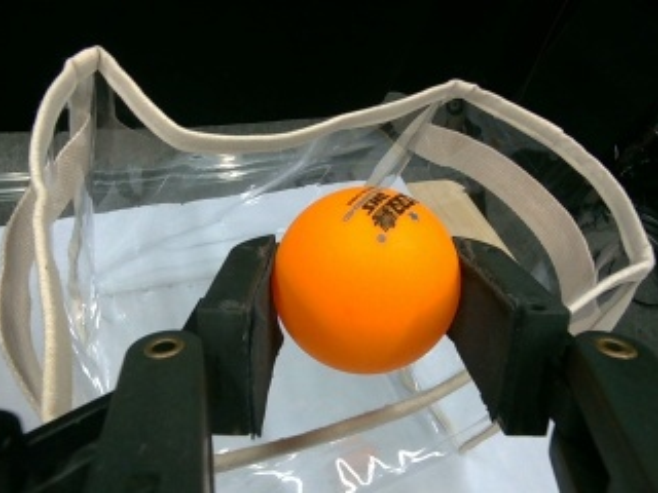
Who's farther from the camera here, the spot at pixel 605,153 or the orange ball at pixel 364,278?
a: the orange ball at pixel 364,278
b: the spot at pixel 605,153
b
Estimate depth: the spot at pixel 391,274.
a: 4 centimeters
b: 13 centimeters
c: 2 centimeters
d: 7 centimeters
d
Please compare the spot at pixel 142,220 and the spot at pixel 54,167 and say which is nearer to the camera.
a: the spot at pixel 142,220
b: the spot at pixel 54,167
b
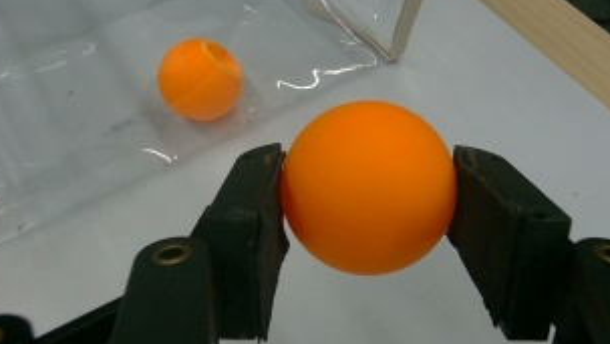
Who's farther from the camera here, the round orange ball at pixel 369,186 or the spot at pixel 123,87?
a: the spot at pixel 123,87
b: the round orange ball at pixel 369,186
a
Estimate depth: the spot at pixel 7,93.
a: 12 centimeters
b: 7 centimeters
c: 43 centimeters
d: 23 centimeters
d
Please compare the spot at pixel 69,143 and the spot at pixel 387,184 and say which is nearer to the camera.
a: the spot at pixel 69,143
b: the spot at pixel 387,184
b
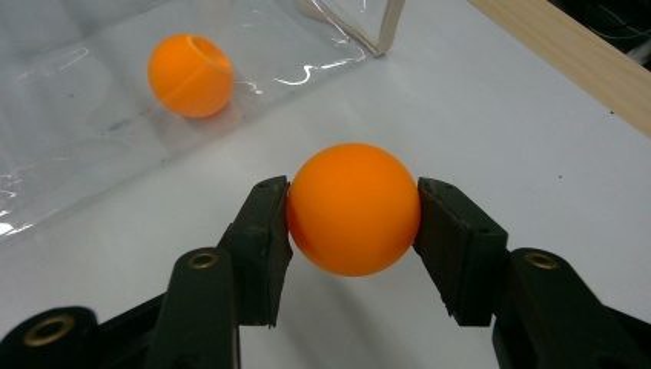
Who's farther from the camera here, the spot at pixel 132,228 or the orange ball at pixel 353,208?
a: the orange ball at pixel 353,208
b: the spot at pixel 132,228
b
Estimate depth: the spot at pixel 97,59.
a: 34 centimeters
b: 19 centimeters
b
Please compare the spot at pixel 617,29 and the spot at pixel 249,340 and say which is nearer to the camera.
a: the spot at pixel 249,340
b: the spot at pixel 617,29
a
